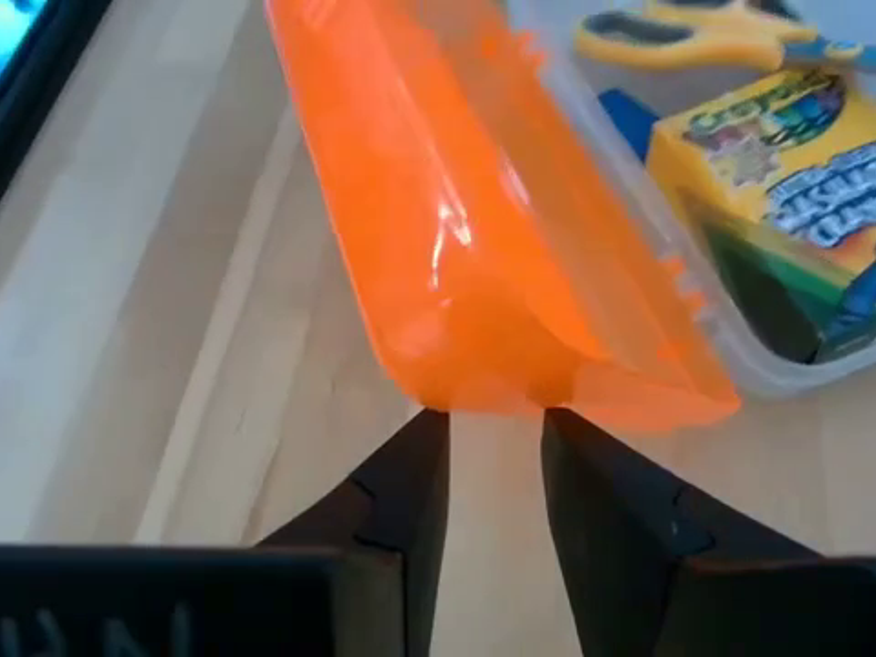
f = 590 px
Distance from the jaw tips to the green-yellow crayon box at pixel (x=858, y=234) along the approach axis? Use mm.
84
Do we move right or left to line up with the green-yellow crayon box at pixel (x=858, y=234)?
right
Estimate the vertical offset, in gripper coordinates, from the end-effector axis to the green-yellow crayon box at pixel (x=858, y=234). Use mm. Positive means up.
23
